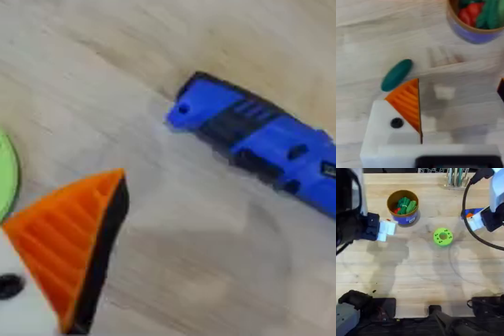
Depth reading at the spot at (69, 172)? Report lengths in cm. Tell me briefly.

I'd say 33.4 cm.

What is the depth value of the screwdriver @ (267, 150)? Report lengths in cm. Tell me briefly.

32.6 cm.

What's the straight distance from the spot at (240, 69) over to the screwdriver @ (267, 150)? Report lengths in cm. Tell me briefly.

Close to 8.4 cm.

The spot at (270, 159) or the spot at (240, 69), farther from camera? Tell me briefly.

The spot at (240, 69) sits farther back.

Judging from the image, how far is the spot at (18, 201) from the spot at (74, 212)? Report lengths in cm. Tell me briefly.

Around 17.6 cm.

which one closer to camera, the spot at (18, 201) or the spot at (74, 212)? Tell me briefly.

The spot at (74, 212) is closest.

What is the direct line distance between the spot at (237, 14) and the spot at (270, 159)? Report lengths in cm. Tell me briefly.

My estimate is 12.8 cm.

